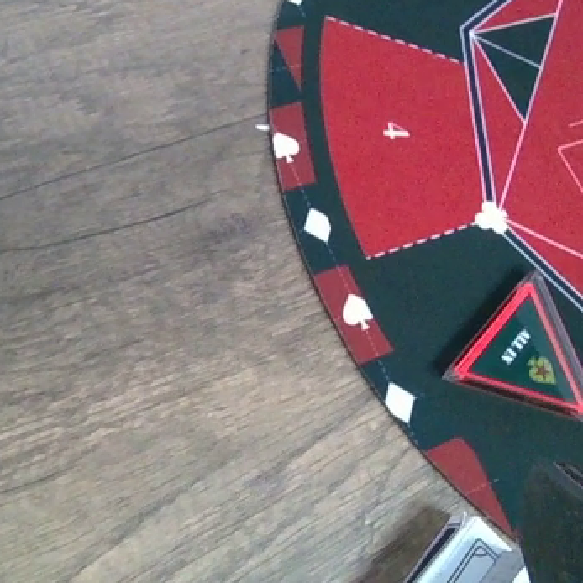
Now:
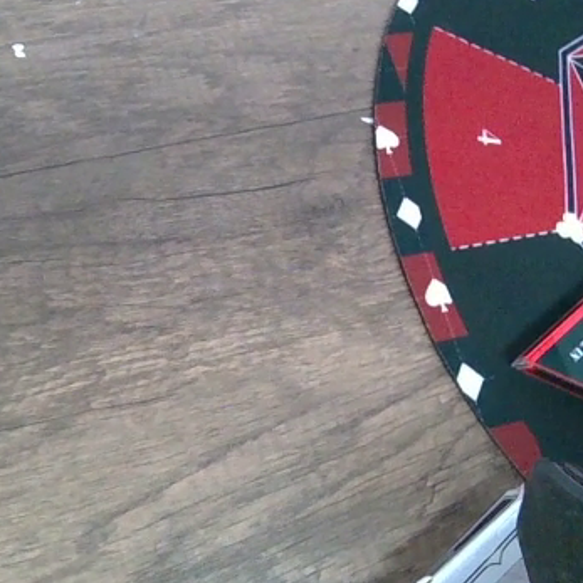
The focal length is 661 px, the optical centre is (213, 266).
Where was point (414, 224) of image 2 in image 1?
[323, 236]
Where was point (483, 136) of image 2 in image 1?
[389, 130]
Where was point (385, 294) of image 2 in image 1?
[300, 319]
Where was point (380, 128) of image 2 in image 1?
[277, 135]
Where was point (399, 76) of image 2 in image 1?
[293, 75]
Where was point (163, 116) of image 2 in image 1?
[36, 152]
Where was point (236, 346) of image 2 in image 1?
[140, 401]
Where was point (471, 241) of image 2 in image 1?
[386, 246]
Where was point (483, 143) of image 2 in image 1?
[389, 138]
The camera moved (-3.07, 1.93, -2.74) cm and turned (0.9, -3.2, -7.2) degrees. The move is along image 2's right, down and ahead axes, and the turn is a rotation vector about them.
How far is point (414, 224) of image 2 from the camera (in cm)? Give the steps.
Same point in image 1: (323, 236)
Lens distortion: small
With the camera's turn undone = (323, 236) rotated by (-0.9, 3.2, 7.2) degrees = (363, 263)
Parallax in x = 363 - 414 = -51 px
Pixels from centre = 363 - 213 = 150 px
Depth = (focal length · move right - pixels from centre · move ahead) / parallax = (661 · (-3.07) - 150 · (-2.74)) / (-51) = (-2029.27 - (-411)) / (-51) = -1618.27 / (-51) = 31.7 cm
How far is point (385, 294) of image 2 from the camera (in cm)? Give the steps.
Same point in image 1: (300, 319)
Lens distortion: small
With the camera's turn undone = (300, 319) rotated by (-0.9, 3.2, 7.2) degrees = (330, 343)
Parallax in x = 330 - 385 = -55 px
Pixels from centre = 330 - 213 = 117 px
Depth = (focal length · move right - pixels from centre · move ahead) / parallax = (661 · (-3.07) - 117 · (-2.74)) / (-55) = (-2029.27 - (-320.58)) / (-55) = -1708.69 / (-55) = 31.1 cm
